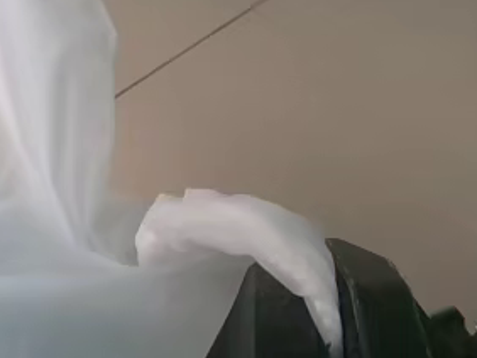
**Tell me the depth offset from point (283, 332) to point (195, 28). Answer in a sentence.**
The front-to-back separation from point (283, 332) back to point (195, 28) is 0.281 m.

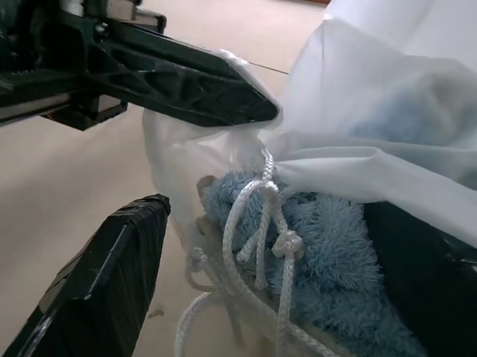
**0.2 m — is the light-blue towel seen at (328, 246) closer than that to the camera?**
Yes

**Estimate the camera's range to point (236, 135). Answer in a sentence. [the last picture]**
The estimated depth of point (236, 135) from the camera is 0.113 m.

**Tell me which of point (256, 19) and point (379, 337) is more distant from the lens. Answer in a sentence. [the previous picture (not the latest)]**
Between point (256, 19) and point (379, 337), the more distant from the lens is point (256, 19).

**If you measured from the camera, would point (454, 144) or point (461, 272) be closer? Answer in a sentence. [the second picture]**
Point (454, 144) and point (461, 272) differ in depth, and the closer of them is point (461, 272).

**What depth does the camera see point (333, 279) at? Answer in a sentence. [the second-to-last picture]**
Relative to the camera, point (333, 279) sits at a depth of 0.074 m.

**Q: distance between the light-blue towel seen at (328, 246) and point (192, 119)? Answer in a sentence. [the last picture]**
As the crow flies, the light-blue towel seen at (328, 246) to point (192, 119) is 0.066 m.

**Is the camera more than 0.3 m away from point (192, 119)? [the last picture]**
No

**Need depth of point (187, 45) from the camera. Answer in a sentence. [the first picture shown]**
From the lens, point (187, 45) is about 0.336 m away.

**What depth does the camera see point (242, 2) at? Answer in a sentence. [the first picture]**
The z-distance from the camera to point (242, 2) is 0.378 m.

